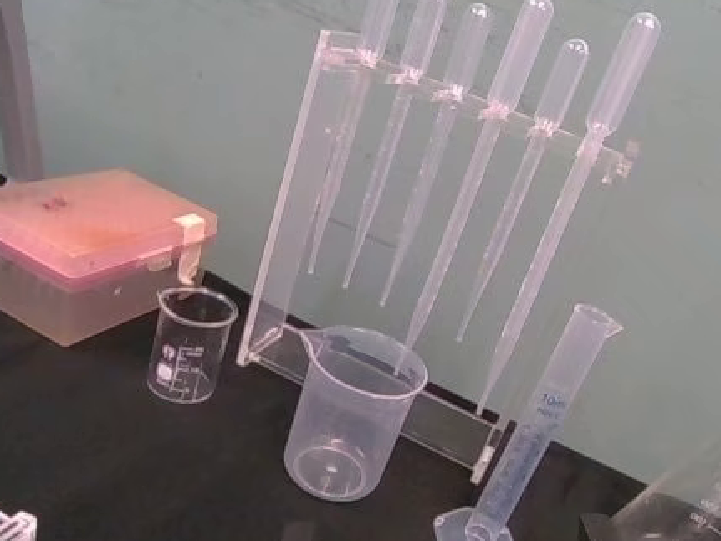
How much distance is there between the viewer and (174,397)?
13.61 inches

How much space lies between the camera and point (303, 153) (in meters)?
0.350

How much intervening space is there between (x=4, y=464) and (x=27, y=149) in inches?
9.29

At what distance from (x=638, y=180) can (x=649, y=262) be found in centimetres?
7.9

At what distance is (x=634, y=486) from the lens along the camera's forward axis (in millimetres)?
392

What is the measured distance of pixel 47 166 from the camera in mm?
869

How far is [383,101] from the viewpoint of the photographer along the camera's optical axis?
2.141 ft

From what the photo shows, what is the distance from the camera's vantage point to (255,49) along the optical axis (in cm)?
70.6

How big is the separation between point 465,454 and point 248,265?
1.546ft

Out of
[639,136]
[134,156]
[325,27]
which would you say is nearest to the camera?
[639,136]

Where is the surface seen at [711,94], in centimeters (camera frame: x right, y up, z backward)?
(30.2, 15.1, -55.1)

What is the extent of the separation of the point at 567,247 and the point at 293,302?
0.324 m

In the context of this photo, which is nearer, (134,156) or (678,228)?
(678,228)

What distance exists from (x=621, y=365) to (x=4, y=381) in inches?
21.38

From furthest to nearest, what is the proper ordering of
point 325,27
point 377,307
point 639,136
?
point 377,307, point 325,27, point 639,136

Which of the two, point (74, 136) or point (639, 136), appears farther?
point (74, 136)

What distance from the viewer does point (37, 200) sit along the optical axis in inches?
14.99

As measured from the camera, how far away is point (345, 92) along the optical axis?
1.196 feet

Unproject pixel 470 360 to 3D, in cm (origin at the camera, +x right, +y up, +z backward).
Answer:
(11.8, -9.6, -69.2)

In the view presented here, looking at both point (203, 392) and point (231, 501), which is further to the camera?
point (203, 392)

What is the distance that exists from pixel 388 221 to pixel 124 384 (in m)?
0.386

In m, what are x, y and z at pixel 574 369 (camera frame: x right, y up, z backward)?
(0.085, -0.039, -0.255)

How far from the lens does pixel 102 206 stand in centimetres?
39.7
